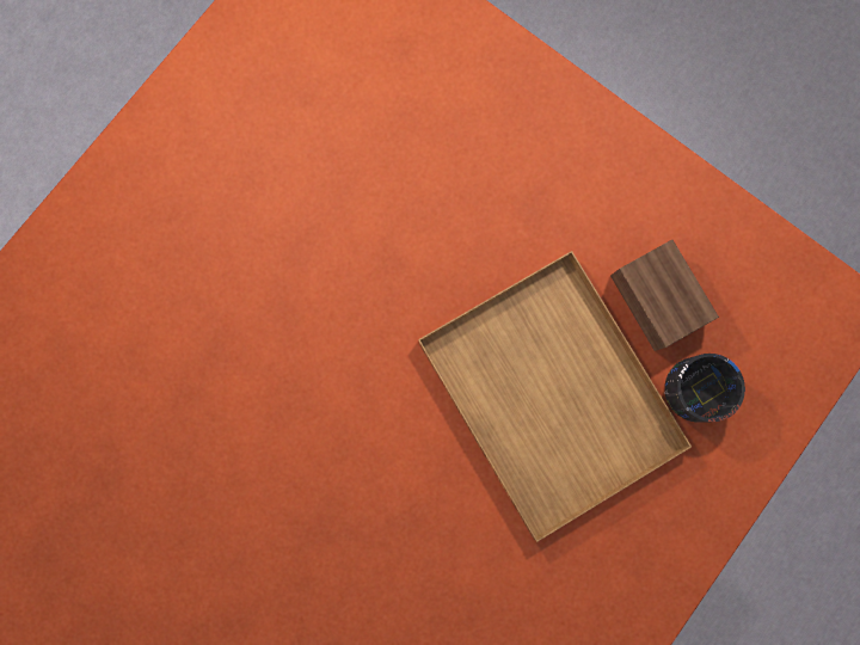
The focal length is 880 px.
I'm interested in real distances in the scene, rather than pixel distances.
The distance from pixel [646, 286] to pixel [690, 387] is 135 mm.
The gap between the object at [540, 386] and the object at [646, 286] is 28 mm.
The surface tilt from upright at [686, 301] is 90 degrees.
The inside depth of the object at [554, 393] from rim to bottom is 22 mm.
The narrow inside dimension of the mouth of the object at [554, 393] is 204 mm.
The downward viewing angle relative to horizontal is 82 degrees.
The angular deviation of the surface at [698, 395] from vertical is 90 degrees.
